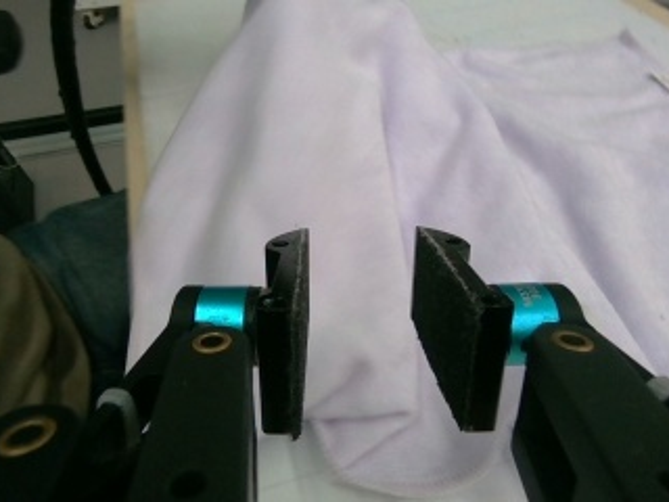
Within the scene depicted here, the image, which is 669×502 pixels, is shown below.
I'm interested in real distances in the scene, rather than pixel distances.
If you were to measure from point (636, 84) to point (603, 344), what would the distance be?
0.407 metres

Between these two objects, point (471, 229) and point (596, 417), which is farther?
point (471, 229)

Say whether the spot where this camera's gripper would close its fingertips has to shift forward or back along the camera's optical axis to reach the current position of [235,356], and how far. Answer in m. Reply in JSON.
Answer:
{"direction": "back", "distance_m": 0.048}

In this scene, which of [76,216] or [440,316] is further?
[76,216]

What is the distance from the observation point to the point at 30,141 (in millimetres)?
1329

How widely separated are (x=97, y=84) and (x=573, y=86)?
4.960 feet

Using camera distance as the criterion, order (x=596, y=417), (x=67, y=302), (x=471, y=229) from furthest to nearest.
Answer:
(x=67, y=302) → (x=471, y=229) → (x=596, y=417)

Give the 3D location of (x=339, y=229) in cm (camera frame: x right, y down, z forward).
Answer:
(0.2, -1.1, 23.7)

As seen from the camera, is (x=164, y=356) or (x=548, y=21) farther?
(x=548, y=21)

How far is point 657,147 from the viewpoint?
0.331 m

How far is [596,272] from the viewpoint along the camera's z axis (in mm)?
260

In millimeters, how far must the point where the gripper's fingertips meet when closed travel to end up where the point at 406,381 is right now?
118

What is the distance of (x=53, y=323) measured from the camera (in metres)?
0.330

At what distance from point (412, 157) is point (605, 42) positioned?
27.5cm

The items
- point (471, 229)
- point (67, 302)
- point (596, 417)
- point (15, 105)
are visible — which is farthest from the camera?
point (15, 105)

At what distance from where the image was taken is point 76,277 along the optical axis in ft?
1.201

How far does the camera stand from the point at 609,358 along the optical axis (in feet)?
0.218

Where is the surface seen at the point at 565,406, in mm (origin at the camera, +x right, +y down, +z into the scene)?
(30, 20, 60)

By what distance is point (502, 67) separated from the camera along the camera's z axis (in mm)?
399

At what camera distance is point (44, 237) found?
0.382m

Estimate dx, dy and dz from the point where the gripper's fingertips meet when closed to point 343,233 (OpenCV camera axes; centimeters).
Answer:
(0.1, -1.6, 12.3)

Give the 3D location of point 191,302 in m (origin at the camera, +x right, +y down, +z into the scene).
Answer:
(-0.025, 0.009, 0.079)

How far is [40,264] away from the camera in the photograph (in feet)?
1.197

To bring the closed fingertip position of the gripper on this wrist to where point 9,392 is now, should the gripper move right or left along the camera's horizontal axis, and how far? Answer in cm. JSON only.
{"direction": "left", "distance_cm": 20.7}

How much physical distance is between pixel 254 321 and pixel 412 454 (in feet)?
0.488

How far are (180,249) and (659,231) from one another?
0.281 m
